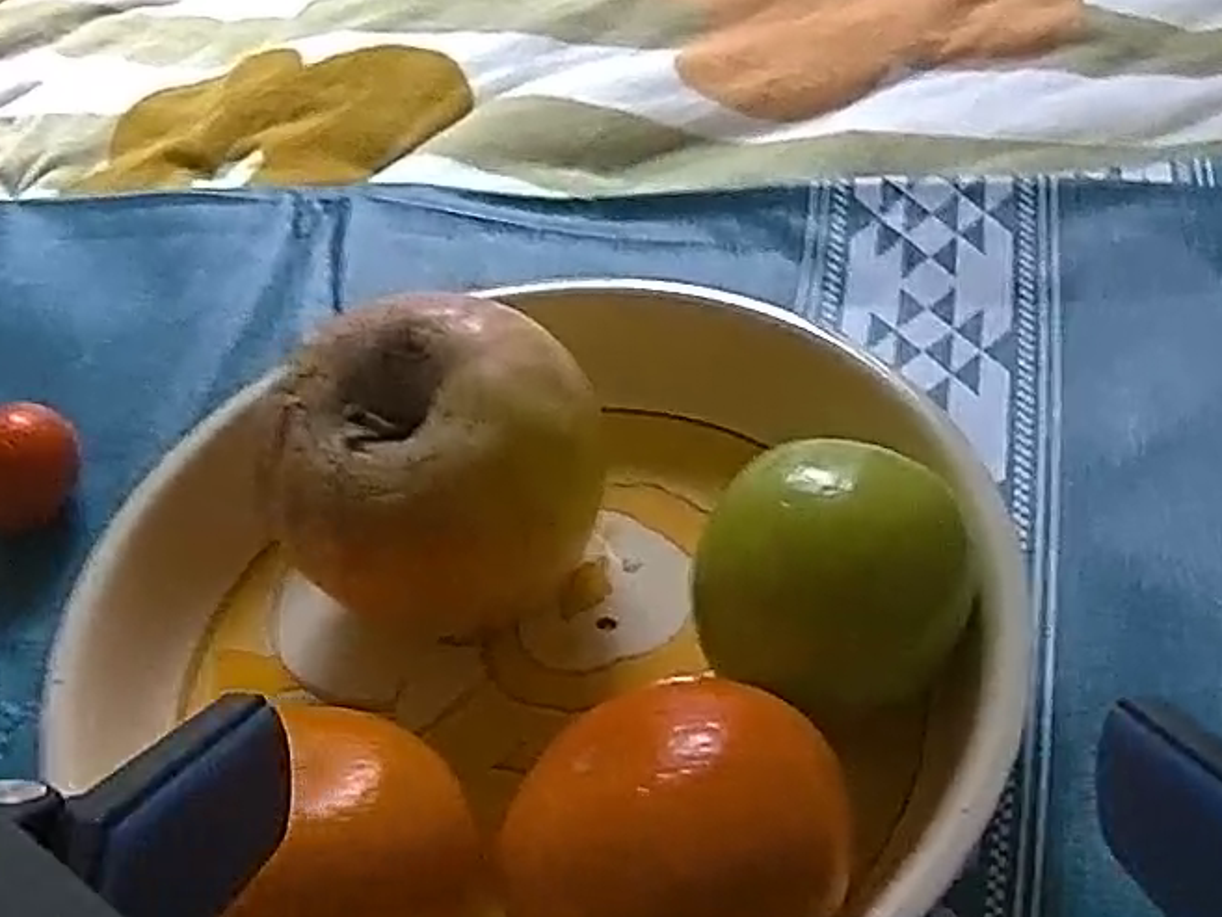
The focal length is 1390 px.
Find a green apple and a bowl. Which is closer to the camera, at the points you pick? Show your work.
Green apple: pixel (834, 562), depth ~ 25.2 cm
Bowl: pixel (183, 605), depth ~ 30.6 cm
Compare the depths: 25.2 < 30.6
Answer: green apple
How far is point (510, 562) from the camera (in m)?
0.27
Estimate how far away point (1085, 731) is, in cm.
26.5
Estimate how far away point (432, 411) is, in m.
0.27
